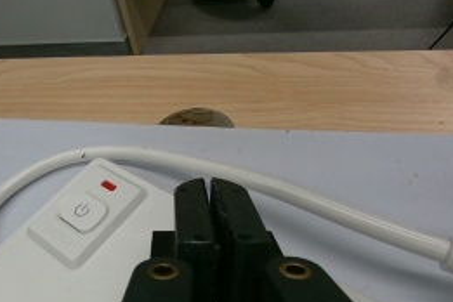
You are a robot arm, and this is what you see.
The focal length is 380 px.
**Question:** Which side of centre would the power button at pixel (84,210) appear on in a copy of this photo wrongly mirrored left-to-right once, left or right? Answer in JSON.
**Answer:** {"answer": "right"}

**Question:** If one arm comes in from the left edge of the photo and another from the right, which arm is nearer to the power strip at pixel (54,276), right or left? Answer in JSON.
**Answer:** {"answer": "left"}

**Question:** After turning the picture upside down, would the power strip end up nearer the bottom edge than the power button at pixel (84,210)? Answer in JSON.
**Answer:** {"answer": "no"}

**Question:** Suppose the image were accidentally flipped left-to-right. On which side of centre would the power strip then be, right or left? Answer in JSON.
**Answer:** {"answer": "right"}

